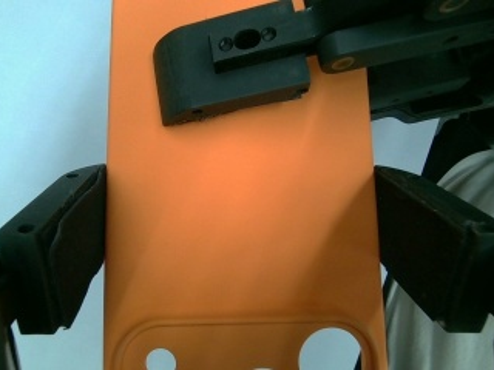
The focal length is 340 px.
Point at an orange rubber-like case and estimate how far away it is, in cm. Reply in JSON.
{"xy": [243, 252], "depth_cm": 8.3}
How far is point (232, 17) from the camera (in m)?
0.077
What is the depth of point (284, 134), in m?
0.087
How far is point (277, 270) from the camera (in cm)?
8.2
